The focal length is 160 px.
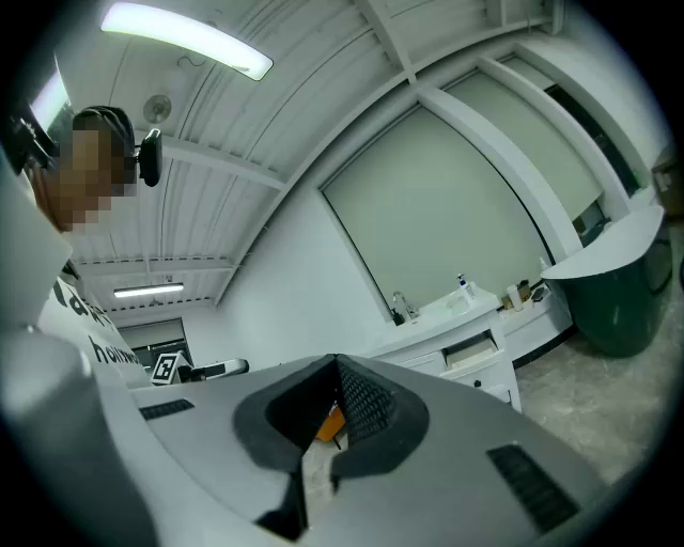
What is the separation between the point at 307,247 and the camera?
1.68m

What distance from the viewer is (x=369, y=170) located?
1286mm

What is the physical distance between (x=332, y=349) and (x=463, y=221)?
1675mm

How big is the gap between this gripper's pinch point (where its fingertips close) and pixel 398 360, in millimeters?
918

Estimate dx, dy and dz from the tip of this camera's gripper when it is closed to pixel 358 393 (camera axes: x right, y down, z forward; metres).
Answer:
(0.015, 0.013, -0.031)

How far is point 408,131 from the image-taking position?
108.6cm

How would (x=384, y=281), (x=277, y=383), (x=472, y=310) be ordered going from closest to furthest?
1. (x=277, y=383)
2. (x=472, y=310)
3. (x=384, y=281)

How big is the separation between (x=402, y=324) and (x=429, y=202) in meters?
0.96

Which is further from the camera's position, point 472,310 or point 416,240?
point 416,240

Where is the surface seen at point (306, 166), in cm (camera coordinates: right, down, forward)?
(-35.8, -102.9, 137.3)

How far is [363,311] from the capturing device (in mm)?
1439

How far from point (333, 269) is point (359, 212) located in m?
0.59

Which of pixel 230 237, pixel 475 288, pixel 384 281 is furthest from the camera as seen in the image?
pixel 230 237

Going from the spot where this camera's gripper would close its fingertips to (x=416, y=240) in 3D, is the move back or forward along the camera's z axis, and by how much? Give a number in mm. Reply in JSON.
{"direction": "forward", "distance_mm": 1060}

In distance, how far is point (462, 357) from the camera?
0.65 meters

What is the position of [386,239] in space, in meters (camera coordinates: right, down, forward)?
(0.352, -0.268, 1.279)

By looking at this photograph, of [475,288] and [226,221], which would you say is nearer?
[475,288]

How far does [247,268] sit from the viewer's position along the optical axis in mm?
2262

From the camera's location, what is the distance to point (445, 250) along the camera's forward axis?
107.3 cm

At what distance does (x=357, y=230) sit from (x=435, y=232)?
0.64 meters

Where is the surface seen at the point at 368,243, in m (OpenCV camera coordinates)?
(0.213, -0.253, 1.356)

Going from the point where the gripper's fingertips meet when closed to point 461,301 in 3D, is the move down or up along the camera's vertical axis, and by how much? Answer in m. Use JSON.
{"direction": "down", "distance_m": 0.131}

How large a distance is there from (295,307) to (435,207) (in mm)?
1721

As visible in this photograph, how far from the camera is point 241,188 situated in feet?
4.68

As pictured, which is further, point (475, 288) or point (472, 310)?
point (475, 288)

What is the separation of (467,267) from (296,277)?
5.358 ft

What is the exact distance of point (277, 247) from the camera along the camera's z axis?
1.90 meters
